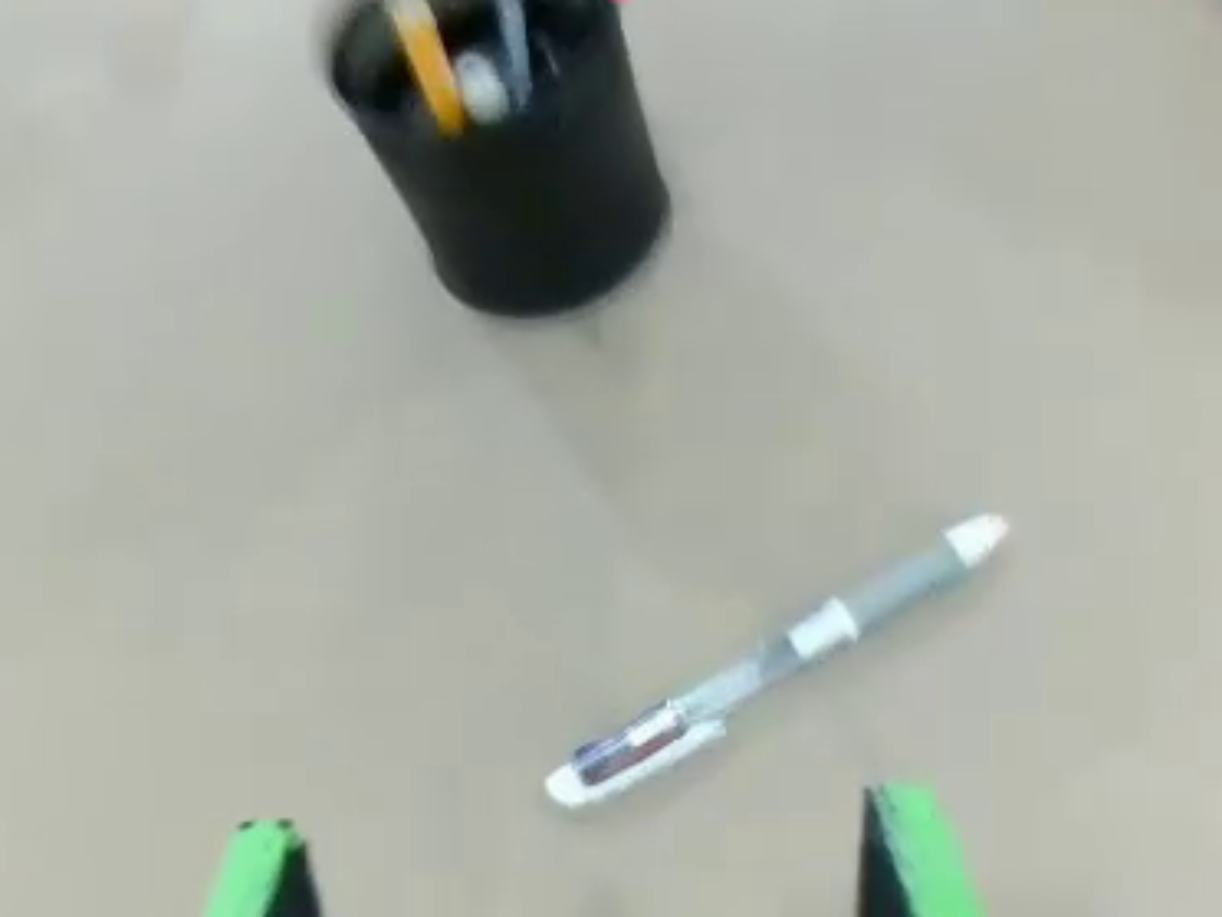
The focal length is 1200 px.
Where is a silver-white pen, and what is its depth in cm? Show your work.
Position in the image: (668, 734)
Endpoints: (555, 798), (1007, 530)
Apparent span = √((1007 − 555)² + (798 − 530)²) = 525 px
Physical span ≈ 14.4 cm
Distance = focal length × physical span ÷ apparent span = 1200 × 14.4 ÷ 525 = 32.9 cm
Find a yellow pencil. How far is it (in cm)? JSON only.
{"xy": [412, 14], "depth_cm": 26.9}
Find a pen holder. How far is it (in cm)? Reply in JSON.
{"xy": [543, 202], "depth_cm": 31.7}
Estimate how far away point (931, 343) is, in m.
0.340
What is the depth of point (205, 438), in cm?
38.3
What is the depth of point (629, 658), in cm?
32.9
